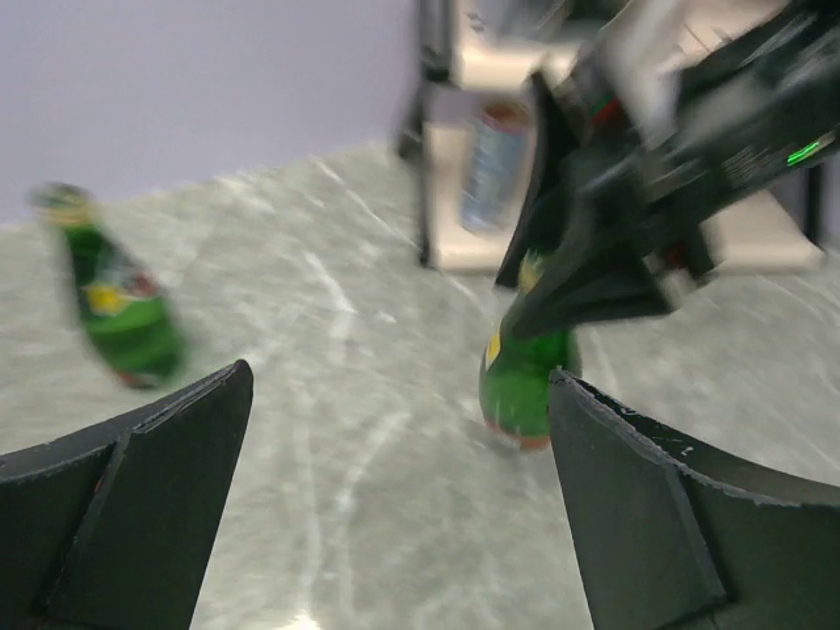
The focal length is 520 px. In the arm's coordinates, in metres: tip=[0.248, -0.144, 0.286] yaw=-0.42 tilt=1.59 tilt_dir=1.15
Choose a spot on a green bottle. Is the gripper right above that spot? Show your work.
Green bottle: pixel (126, 322)
Going straight down, the gripper lands at: (373, 599)
Offset right in the image ≈ -0.195 m
Offset up in the image ≈ 0.158 m
Image right, in the arm's axes = (cos(yaw), sin(yaw)) = (cos(-0.42), sin(-0.42)) = (0.913, -0.408)
Image up, in the arm's axes = (-sin(yaw), cos(yaw)) = (0.408, 0.913)
Move = offset right * image right + offset up * image up = -0.195 * (0.913, -0.408) + 0.158 * (0.408, 0.913) = (-0.114, 0.224) m
Goal = tip + move = (0.248, -0.144) + (-0.114, 0.224) = (0.134, 0.080) m
Distance to move = sqrt((-0.114)^2 + 0.224^2) = 0.251 m
Lined up (within 0.02 m)? 0.251 >= 0.02, so no
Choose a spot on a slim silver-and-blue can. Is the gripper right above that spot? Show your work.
Slim silver-and-blue can: pixel (503, 121)
Going straight down, the gripper lands at: (373, 599)
Offset right in the image ≈ 0.091 m
Offset up in the image ≈ 0.363 m
Image right, in the arm's axes = (cos(yaw), sin(yaw)) = (cos(-0.42), sin(-0.42)) = (0.913, -0.408)
Image up, in the arm's axes = (-sin(yaw), cos(yaw)) = (0.408, 0.913)
Move = offset right * image right + offset up * image up = 0.091 * (0.913, -0.408) + 0.363 * (0.408, 0.913) = (0.231, 0.294) m
Goal = tip + move = (0.248, -0.144) + (0.231, 0.294) = (0.479, 0.150) m
Distance to move = sqrt(0.231^2 + 0.294^2) = 0.374 m
Lined up (within 0.02 m)? 0.374 >= 0.02, so no
